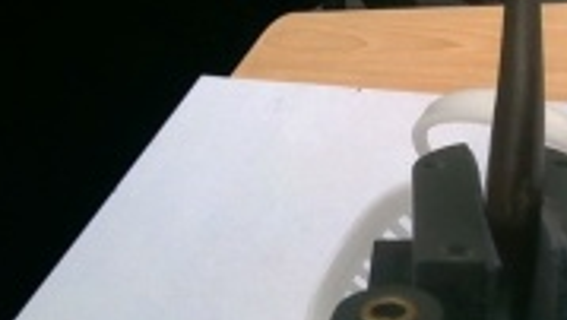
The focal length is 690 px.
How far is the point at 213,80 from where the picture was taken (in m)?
0.62

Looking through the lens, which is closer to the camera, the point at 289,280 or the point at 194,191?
the point at 289,280

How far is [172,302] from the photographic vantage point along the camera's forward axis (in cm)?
45.9

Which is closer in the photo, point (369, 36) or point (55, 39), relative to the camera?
point (369, 36)

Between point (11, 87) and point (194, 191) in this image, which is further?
point (11, 87)

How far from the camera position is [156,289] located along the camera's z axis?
479mm

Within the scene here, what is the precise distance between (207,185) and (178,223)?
0.110 feet

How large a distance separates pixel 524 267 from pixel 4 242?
1.21 metres

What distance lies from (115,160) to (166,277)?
0.84 metres

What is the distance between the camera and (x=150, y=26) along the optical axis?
1308 millimetres

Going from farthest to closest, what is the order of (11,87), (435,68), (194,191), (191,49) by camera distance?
1. (191,49)
2. (11,87)
3. (194,191)
4. (435,68)

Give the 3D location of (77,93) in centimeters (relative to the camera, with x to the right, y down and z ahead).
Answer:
(-33.1, -11.0, 123.9)

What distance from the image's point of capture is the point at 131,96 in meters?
1.30

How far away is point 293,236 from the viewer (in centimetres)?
42.6

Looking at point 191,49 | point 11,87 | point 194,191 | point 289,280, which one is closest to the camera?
point 289,280

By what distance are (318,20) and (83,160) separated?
29.29 inches

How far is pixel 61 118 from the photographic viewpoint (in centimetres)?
122.7

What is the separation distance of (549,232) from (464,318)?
0.052 ft

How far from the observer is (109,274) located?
0.53 metres

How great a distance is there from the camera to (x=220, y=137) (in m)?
0.55

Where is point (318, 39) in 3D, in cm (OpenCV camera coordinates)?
(3.2, -10.4, 60.2)

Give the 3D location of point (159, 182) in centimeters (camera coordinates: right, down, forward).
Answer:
(-9.1, 1.7, 56.1)

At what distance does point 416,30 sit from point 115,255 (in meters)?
0.28
